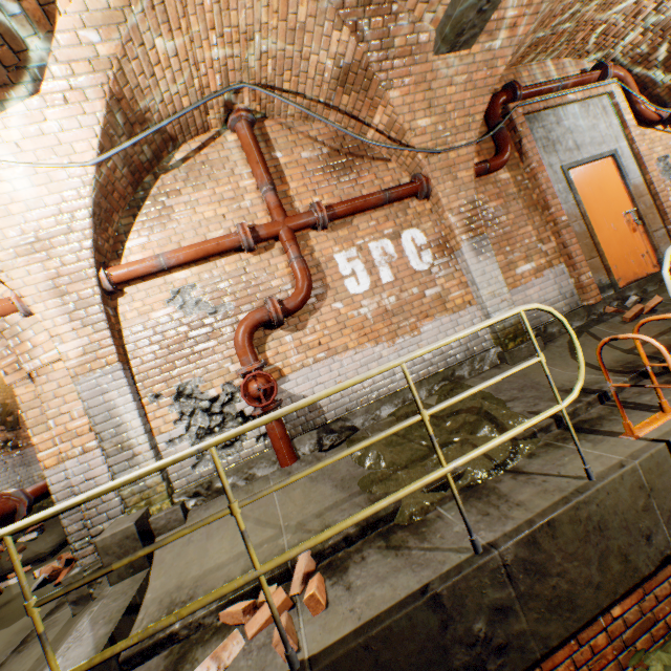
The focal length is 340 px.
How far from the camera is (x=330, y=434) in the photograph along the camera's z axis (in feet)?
13.6

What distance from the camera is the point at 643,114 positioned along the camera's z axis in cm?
591

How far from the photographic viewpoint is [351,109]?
14.3ft

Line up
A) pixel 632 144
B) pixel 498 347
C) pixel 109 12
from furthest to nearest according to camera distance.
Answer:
pixel 632 144
pixel 498 347
pixel 109 12

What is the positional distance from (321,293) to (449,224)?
2.10 metres

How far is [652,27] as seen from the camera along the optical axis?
5.34 metres

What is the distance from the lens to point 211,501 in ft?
12.2

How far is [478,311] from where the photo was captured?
4902 millimetres

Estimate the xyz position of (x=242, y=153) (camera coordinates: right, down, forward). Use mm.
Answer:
(-1225, -2402, 4430)

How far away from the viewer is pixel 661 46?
5531 mm

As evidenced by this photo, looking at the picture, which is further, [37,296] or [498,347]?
[498,347]

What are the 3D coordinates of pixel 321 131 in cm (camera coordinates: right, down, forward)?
(-20, -286, 471)

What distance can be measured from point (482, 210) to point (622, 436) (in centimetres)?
365

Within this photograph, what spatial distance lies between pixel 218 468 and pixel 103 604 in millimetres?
2181

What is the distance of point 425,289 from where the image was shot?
476 centimetres

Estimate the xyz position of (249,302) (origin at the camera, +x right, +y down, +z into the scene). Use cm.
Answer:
(-109, -42, 422)

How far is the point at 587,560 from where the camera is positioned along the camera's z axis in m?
2.20

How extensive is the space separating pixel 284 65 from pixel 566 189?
4658 millimetres

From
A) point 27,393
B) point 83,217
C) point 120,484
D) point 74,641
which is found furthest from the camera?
point 27,393

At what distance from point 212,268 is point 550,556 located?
4.19m

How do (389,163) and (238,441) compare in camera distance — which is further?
(389,163)

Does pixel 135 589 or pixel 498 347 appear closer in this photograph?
pixel 135 589

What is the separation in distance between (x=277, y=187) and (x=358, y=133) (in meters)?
1.41
